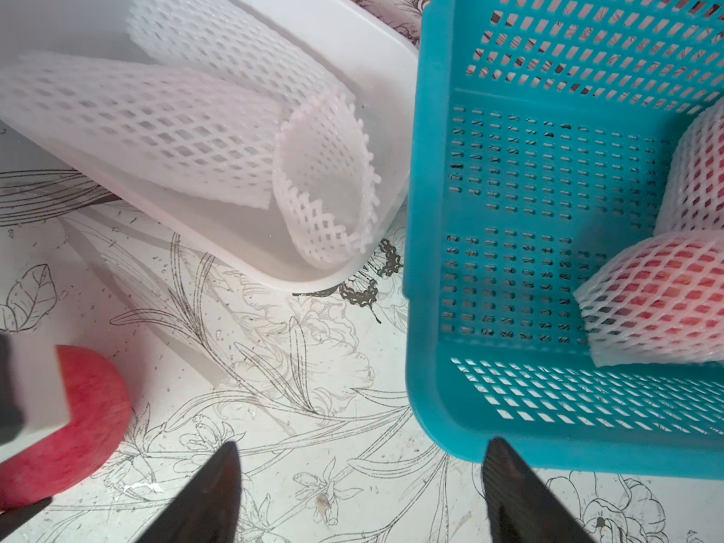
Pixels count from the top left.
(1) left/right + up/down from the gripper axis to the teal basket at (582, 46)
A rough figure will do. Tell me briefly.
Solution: 6 inches to the right and 4 inches up, roughly.
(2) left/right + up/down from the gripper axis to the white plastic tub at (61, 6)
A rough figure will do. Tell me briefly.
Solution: 7 inches to the left and 5 inches up, roughly.
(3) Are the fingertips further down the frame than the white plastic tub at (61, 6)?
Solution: Yes.
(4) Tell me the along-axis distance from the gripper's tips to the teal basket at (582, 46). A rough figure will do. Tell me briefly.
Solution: Roughly 9 inches ahead of the tips.
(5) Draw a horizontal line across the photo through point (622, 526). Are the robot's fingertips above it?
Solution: Yes.
